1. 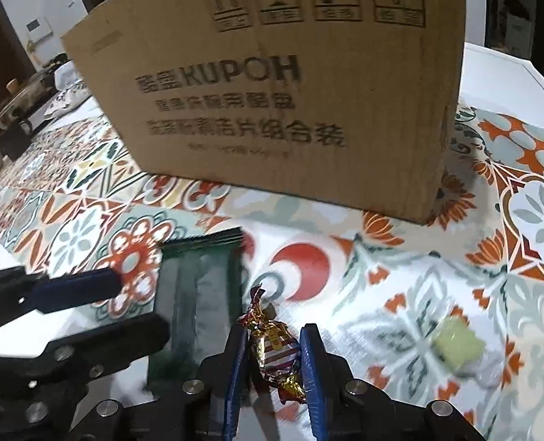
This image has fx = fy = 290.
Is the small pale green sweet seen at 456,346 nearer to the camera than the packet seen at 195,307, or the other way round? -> small pale green sweet
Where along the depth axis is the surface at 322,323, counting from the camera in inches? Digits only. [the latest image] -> 5.0
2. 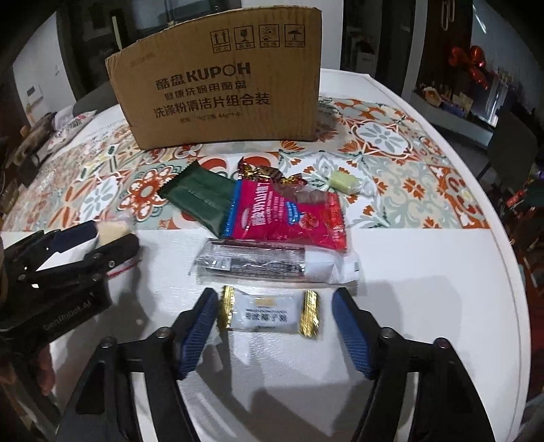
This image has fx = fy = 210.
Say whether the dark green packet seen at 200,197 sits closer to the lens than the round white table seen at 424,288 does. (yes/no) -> no
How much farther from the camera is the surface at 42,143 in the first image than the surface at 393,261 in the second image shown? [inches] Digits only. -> 14.8
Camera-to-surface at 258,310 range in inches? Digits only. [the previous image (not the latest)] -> 5.1
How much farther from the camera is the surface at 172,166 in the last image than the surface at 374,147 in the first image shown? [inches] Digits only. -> 3.4
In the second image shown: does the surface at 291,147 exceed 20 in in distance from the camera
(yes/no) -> no
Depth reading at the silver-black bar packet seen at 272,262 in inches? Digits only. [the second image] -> 4.8
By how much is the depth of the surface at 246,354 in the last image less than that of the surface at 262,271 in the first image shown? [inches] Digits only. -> 1.8
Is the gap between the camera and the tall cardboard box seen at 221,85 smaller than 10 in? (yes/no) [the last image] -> yes
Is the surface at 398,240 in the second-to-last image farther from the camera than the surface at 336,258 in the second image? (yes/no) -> yes
